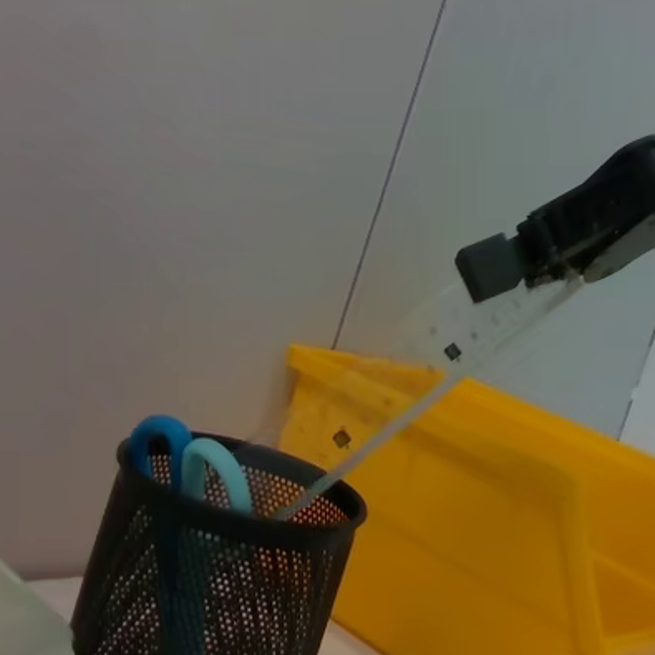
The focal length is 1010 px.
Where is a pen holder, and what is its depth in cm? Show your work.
Location: (206, 597)
Endpoints: (95, 547), (330, 611)
Size in the image = sqrt((330 - 95)^2 + (611 - 547)^2) = 244 px
True size ≈ 7.5 cm
Depth = focal length * true size / size in the image = 1010 * 7.5 / 244 = 31.0 cm
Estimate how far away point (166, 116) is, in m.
0.43
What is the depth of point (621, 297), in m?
0.81
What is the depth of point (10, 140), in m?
0.39
